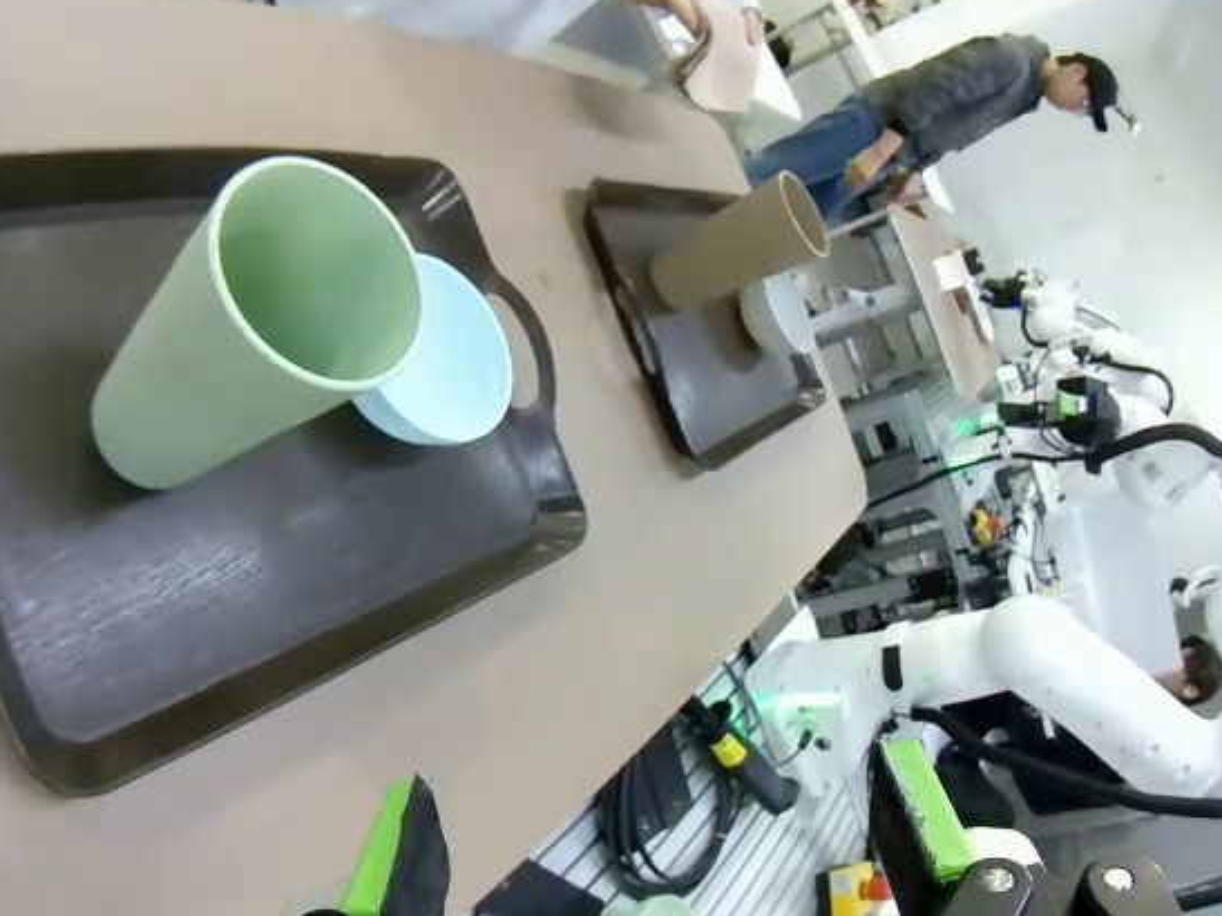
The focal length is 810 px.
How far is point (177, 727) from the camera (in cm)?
30.8
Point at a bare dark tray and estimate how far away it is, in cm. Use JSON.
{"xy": [141, 622], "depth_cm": 31.9}
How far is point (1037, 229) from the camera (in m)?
3.643
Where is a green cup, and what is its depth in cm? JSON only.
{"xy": [284, 309], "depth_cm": 31.9}
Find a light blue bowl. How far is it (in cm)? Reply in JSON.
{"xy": [450, 394], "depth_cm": 43.6}
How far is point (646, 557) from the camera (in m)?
0.644
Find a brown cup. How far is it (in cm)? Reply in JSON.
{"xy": [771, 231], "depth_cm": 67.8}
